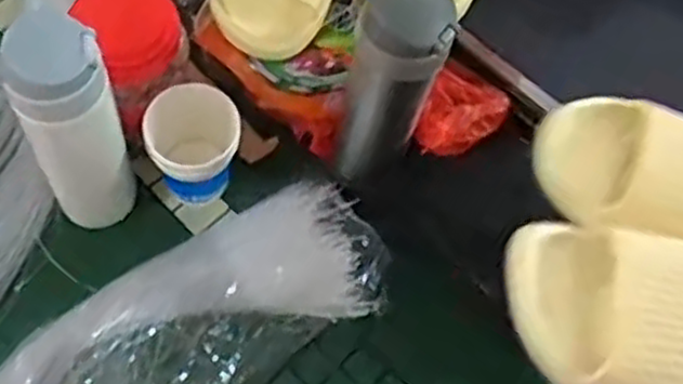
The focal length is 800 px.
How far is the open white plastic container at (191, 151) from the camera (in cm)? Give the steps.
Edge pixels: (192, 82), (192, 204)
Actual size ≈ 9.9 cm
Size in the image = 204 - 82 = 122 px
Distance = focal length * actual size / size in the image = 800 * 9.9 / 122 = 64.9 cm
